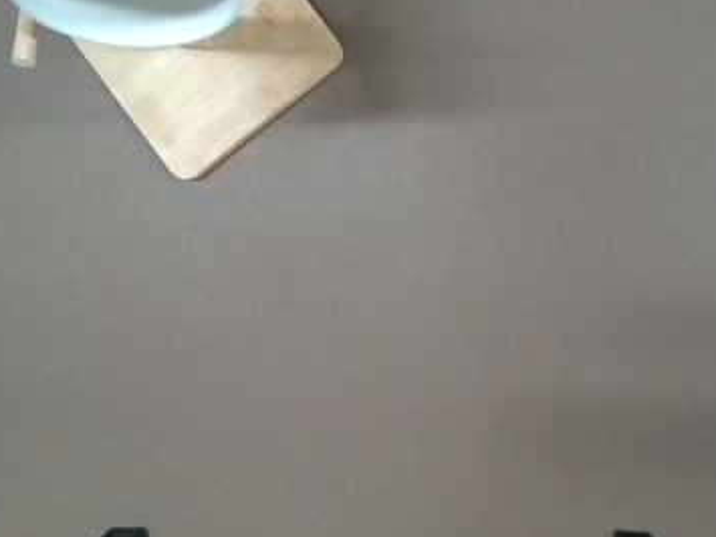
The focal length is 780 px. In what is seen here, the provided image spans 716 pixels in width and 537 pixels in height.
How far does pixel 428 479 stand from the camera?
1.960ft

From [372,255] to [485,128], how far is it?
5.00 inches

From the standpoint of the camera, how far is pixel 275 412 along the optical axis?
616 millimetres

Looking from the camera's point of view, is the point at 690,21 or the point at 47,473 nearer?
the point at 690,21

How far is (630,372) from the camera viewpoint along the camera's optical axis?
1.858 feet

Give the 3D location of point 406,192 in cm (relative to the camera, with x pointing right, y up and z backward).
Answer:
(3.7, 5.7, -58.8)

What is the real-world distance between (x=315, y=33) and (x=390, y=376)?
0.863ft

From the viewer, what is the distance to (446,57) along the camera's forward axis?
577 mm

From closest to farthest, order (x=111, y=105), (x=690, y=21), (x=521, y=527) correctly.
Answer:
(x=690, y=21), (x=521, y=527), (x=111, y=105)

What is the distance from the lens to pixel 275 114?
1.953 feet

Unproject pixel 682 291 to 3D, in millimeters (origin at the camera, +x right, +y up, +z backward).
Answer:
(240, -17, -557)

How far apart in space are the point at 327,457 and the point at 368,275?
0.476 feet

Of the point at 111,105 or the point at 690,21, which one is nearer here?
the point at 690,21

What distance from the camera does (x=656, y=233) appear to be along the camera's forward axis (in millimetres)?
558

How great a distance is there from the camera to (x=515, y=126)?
0.57 metres

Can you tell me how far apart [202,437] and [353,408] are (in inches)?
4.86

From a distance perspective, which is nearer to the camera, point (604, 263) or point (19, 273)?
point (604, 263)

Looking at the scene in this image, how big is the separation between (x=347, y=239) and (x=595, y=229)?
186mm

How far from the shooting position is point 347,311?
601 millimetres

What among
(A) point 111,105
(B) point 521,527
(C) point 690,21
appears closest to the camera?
(C) point 690,21

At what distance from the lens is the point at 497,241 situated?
22.77 inches

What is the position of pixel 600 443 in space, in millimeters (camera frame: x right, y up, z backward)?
(183, -132, -573)

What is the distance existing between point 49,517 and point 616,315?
0.48 metres
